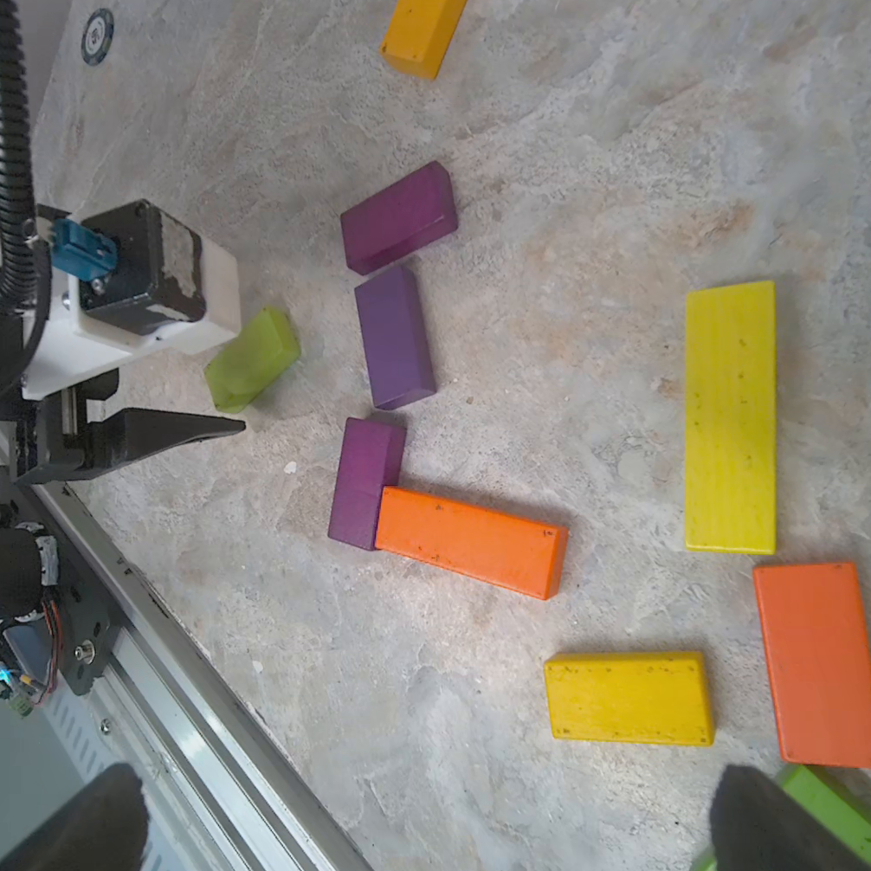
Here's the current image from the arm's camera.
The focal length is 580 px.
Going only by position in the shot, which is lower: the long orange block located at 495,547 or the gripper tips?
In the shot, the gripper tips appear lower than the long orange block located at 495,547.
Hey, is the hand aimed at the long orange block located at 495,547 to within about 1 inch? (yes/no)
No
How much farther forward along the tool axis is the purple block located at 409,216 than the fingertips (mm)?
The purple block located at 409,216: 248 millimeters.
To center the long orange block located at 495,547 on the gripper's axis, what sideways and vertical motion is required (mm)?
It's 28 millimeters right and 60 millimeters down.
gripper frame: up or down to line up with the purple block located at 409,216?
You'd move up.
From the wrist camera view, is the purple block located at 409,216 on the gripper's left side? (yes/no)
Yes
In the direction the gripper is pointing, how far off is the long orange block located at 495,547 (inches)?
5.9 inches from the fingertips.
